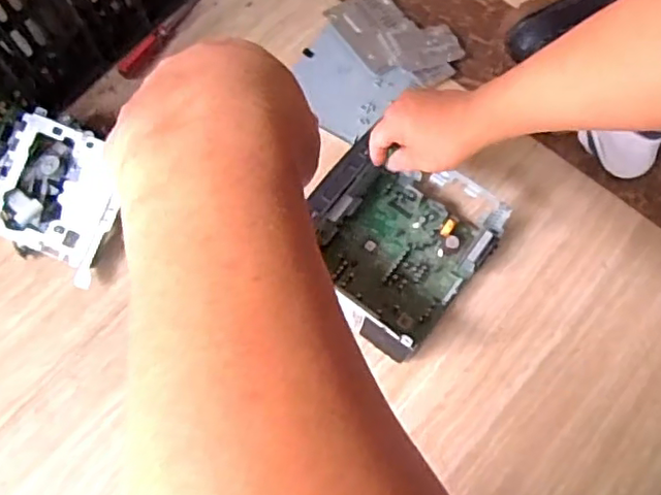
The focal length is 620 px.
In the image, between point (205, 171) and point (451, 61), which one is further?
point (451, 61)

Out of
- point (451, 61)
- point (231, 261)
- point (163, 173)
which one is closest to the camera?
point (231, 261)

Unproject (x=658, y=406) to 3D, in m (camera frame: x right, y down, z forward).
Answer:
(0.356, 0.173, 0.656)

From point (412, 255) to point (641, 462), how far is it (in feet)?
1.070

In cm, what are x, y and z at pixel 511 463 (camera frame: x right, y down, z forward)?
(19.0, 22.7, 64.1)

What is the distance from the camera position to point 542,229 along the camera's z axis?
720mm

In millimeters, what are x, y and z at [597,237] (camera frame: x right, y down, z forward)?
(319, -12, 724)

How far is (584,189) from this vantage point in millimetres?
744

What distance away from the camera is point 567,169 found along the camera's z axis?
29.70 inches

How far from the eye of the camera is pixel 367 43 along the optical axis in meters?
0.810

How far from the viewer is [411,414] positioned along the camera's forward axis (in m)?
0.656

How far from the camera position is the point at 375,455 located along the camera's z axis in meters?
0.138

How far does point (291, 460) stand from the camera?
0.439 ft

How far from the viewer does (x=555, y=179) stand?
2.471 feet

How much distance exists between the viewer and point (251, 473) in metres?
0.133

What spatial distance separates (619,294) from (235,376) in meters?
0.640

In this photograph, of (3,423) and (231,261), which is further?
(3,423)

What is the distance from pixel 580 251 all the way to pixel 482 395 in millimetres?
212

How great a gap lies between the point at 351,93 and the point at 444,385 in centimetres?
38.3

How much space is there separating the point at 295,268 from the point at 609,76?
0.993 ft

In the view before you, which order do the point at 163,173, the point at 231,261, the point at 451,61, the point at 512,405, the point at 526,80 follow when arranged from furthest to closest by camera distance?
the point at 451,61 → the point at 512,405 → the point at 526,80 → the point at 163,173 → the point at 231,261

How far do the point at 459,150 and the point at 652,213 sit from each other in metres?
0.361

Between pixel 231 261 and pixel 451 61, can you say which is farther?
pixel 451 61
